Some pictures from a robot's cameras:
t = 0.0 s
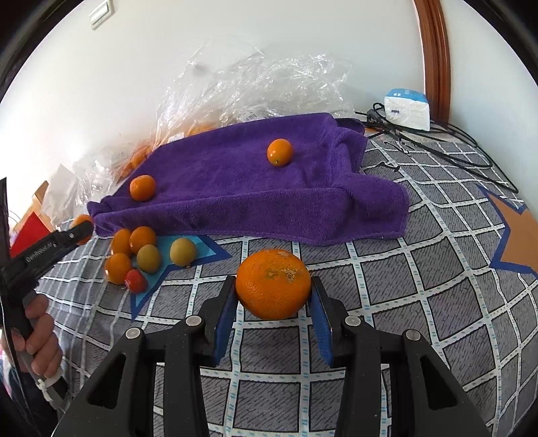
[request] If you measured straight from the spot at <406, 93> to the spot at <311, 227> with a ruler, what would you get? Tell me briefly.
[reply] Straight line: 367mm.
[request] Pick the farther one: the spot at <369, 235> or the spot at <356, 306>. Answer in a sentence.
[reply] The spot at <369, 235> is farther.
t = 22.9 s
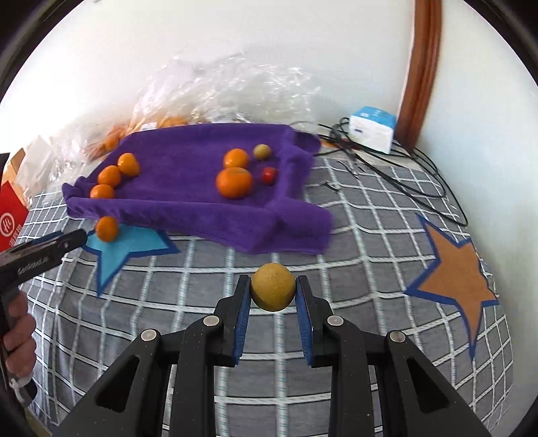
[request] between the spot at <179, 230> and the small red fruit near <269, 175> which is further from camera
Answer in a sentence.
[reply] My answer is the small red fruit near <269, 175>.
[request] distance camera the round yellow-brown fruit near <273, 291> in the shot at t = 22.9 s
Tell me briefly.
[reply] 102mm.
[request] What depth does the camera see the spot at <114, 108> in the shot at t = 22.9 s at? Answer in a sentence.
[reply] It's about 377mm away.
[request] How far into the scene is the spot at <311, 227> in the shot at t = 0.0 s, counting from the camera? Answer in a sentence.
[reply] I'd say 156mm.
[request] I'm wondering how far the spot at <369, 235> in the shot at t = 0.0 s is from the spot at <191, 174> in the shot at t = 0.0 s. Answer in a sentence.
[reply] They're about 259mm apart.
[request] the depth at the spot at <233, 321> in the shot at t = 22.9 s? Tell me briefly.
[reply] Around 74mm.
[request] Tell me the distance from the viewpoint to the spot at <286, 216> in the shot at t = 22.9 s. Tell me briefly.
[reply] About 185mm from the camera.
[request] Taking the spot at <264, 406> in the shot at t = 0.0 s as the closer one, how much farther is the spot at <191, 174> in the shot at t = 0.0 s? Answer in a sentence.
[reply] My estimate is 205mm.
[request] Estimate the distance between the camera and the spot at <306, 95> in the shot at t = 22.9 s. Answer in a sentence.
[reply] The spot at <306, 95> in the shot at t = 22.9 s sits about 356mm away.
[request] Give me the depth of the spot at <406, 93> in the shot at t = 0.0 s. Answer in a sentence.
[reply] It's roughly 274mm from the lens.
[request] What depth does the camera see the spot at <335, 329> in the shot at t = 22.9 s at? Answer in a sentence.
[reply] It's 68mm away.
